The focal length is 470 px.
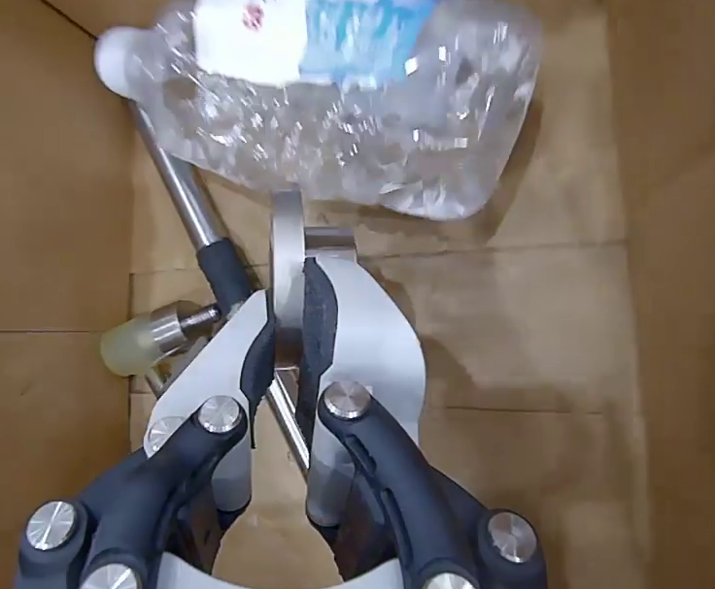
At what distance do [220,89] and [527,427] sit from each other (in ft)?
0.546

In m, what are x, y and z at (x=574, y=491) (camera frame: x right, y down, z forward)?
(0.074, 0.070, 0.172)

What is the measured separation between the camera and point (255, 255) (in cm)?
21.1

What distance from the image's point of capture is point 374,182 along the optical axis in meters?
0.174

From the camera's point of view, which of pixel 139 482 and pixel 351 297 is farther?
pixel 351 297

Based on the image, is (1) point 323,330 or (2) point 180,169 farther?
(2) point 180,169

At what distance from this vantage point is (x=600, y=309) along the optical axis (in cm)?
17.5

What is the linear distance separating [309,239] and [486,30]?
0.279 feet

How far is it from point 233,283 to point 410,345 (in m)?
0.116

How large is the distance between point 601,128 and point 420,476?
0.507ft

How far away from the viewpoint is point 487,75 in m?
0.148

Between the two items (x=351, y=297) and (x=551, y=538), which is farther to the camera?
(x=551, y=538)

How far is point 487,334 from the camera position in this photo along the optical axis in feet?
0.604

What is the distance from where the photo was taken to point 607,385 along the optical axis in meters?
0.173

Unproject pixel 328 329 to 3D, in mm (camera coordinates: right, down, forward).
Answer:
(-8, 9, 103)

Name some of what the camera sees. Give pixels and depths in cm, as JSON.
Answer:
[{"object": "blue-and-white label", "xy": [310, 32], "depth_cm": 15.0}, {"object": "black sleeve", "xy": [224, 273], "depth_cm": 19.7}, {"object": "thin round metal disc", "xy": [284, 244], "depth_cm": 12.0}]

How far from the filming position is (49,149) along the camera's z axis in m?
0.177

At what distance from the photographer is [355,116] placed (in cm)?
16.0
